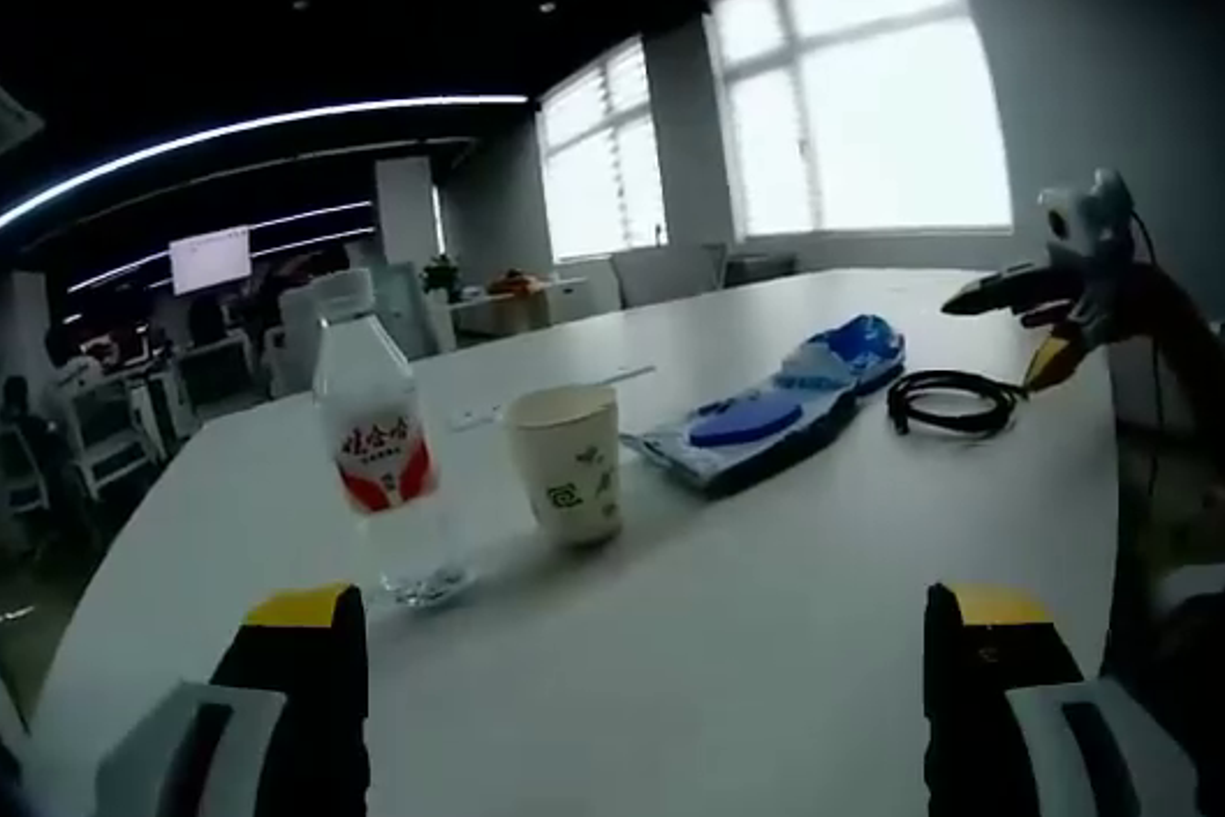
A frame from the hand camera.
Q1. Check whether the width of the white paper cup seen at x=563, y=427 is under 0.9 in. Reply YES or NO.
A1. NO.

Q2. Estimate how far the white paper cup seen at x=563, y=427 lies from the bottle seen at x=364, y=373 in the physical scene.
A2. About 10.0 cm.

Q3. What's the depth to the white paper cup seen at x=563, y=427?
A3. About 23.9 cm.

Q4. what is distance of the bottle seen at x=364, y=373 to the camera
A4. About 18.5 cm.

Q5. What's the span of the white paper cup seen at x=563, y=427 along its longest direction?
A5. About 9.1 cm.

